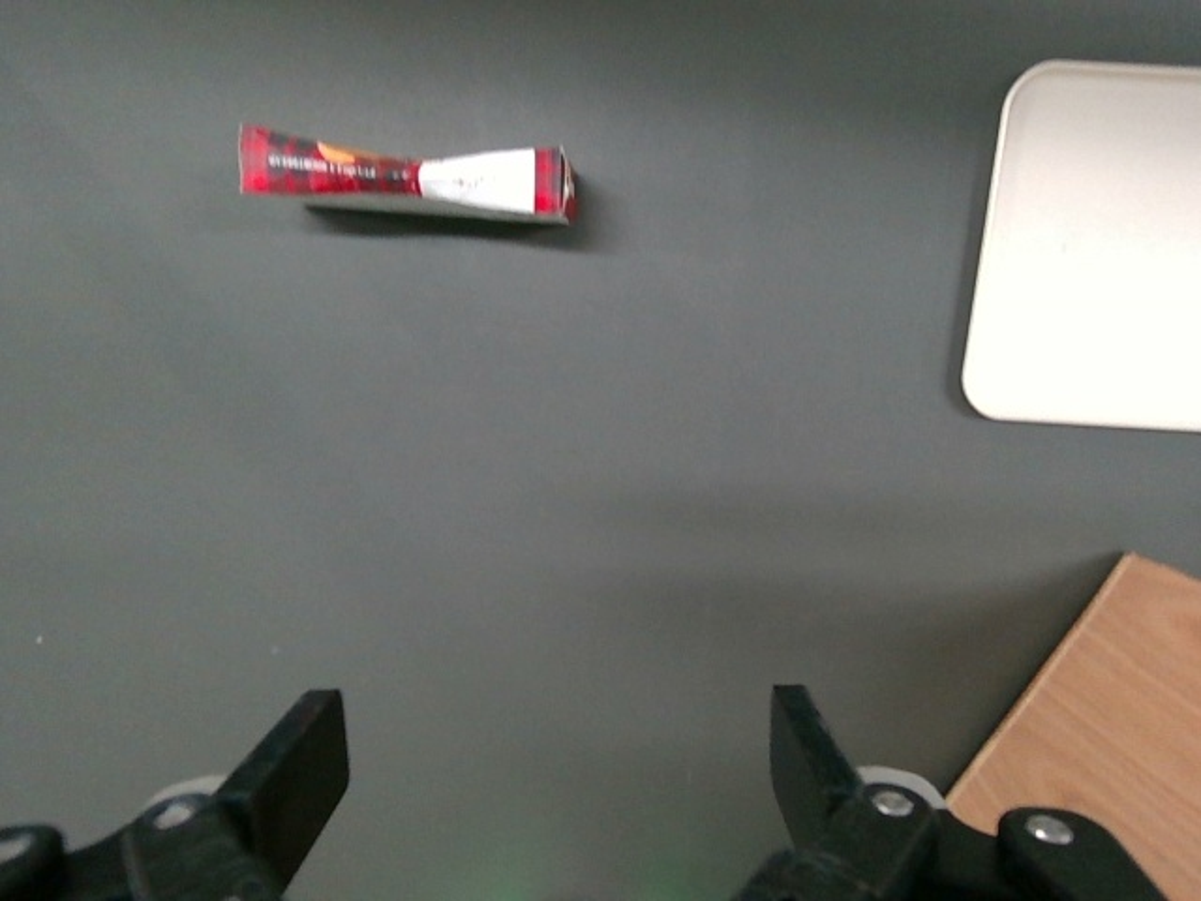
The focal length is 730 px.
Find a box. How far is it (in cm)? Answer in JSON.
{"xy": [404, 175], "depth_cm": 46.0}
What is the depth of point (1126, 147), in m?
0.551
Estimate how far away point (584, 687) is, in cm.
65.7
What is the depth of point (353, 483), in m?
0.621
